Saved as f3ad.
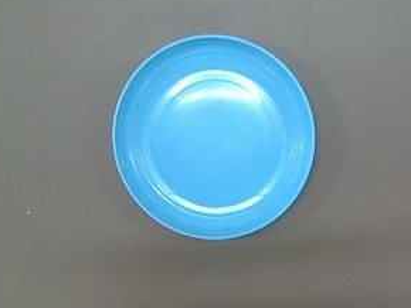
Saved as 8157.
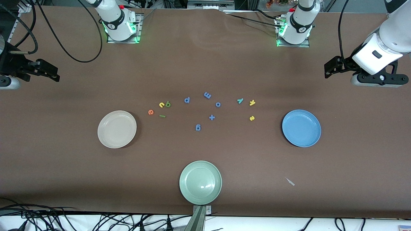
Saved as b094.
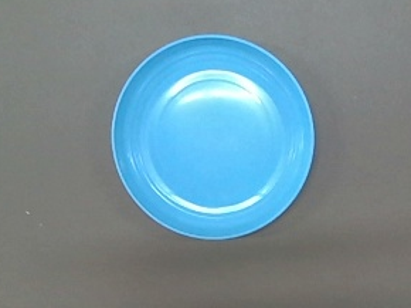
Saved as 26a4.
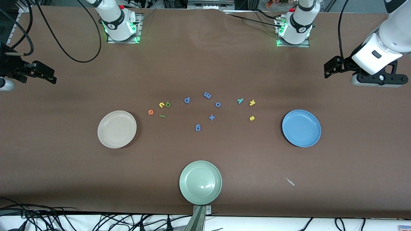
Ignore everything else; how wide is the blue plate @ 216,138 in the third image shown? Approx. 20.0 cm.
